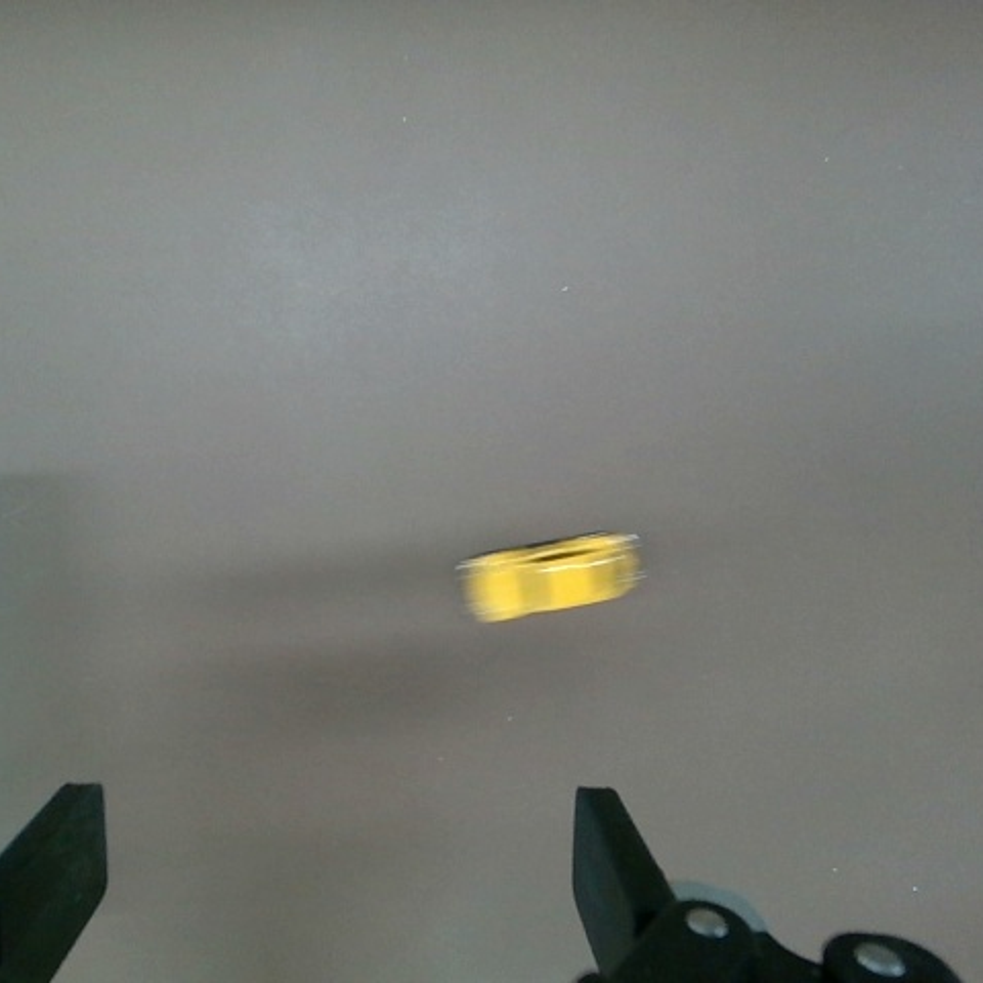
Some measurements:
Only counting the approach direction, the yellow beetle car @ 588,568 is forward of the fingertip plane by 38.3 cm.
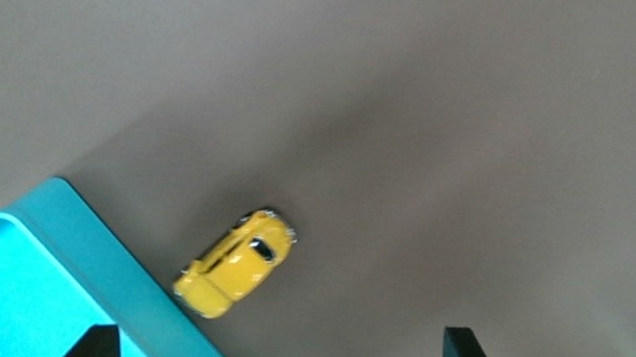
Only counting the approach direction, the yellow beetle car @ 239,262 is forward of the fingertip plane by 26.2 cm.
